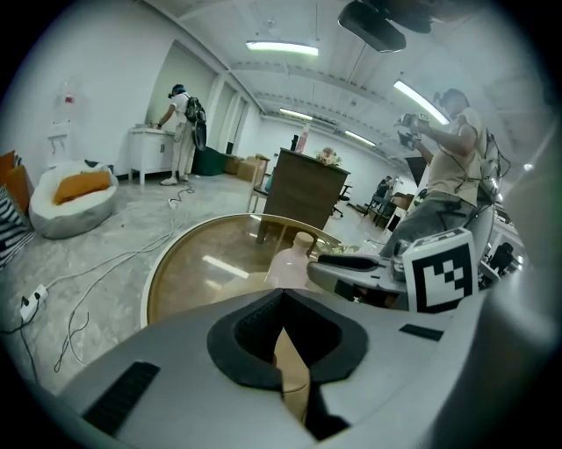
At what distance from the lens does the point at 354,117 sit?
3.168 meters

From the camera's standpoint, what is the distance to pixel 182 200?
1.326m

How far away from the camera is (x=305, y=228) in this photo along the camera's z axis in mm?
561

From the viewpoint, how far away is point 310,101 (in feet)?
10.303

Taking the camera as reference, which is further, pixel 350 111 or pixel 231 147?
pixel 231 147

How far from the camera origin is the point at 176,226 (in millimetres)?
910

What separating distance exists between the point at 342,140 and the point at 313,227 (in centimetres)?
540.6

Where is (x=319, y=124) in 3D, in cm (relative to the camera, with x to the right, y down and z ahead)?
(138.0, -371.0, 415.6)

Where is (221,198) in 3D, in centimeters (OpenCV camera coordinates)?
(-84.6, -35.3, 175.4)

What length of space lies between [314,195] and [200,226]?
736 mm

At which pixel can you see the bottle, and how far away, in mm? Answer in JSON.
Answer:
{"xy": [287, 263], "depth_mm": 227}

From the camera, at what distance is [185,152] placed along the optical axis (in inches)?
63.61

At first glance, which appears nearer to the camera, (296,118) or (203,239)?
(203,239)

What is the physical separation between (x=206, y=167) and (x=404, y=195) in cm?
553.2

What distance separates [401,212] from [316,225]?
3.169 m

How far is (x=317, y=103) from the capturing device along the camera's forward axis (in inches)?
123.02

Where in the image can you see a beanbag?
[77, 216]

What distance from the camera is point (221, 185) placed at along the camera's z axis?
7.696 feet

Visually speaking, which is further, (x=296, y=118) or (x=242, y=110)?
(x=296, y=118)
